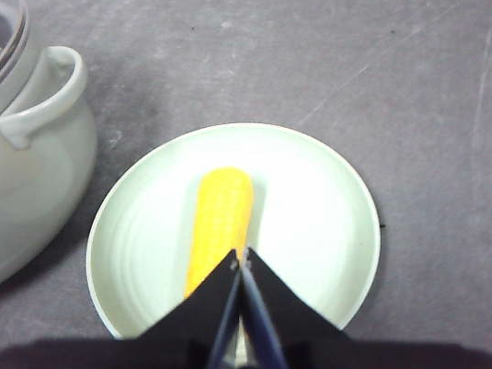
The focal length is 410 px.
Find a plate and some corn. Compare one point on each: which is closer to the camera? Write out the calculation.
Plate: at (317, 226), depth ≈ 30.4 cm
Corn: at (219, 223), depth ≈ 27.2 cm
Compare the depths: 27.2 < 30.4
Closer: corn
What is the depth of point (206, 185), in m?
0.295
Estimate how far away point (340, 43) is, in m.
0.447
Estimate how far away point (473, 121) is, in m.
0.355
